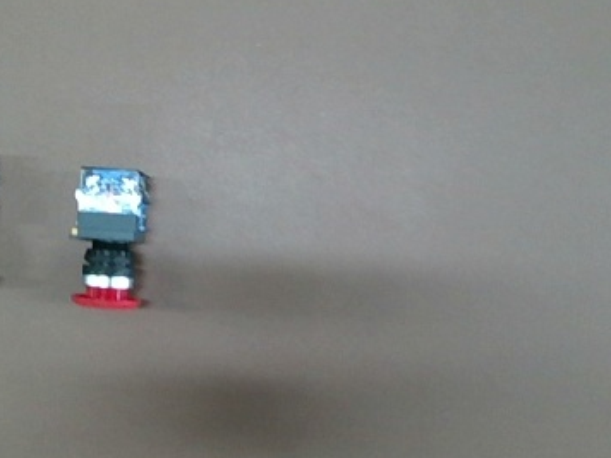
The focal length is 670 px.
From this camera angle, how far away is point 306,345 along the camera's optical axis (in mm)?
391

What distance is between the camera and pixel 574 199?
396 mm

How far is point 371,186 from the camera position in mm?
391

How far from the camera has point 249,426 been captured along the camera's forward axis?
391 millimetres

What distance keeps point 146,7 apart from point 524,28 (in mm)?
216

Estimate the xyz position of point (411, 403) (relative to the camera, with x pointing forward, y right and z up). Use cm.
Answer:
(39.5, 6.2, -10.4)

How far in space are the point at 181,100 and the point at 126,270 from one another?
0.341ft

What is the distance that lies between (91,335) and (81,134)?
0.119 meters

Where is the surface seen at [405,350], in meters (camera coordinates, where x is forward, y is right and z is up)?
(0.394, 0.058, -0.072)

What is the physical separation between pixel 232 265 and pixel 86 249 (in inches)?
3.43

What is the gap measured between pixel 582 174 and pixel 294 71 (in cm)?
17.5

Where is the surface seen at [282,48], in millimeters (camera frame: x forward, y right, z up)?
(386, -14, 103)

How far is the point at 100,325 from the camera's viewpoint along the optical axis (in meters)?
0.386

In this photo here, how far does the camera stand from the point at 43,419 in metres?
0.385

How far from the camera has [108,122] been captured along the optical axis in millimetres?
383

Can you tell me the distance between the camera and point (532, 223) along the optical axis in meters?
0.396

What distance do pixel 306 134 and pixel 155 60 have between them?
3.84 inches

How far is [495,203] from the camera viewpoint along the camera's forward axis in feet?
1.294
